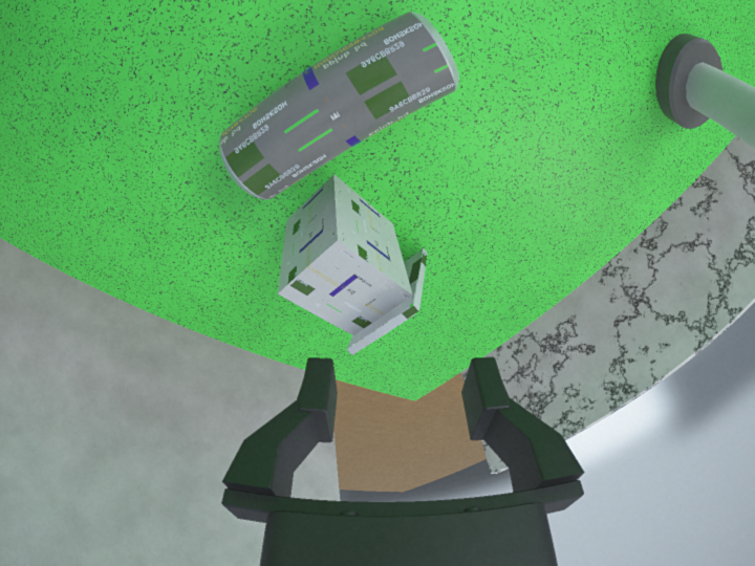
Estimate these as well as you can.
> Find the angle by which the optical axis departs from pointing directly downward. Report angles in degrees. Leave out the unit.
45
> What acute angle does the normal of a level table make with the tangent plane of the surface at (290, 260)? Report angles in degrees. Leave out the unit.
0
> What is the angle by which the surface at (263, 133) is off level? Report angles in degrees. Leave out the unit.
32
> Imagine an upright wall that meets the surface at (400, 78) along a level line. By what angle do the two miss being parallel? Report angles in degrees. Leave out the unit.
87
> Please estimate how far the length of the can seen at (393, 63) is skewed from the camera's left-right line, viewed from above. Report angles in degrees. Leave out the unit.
30
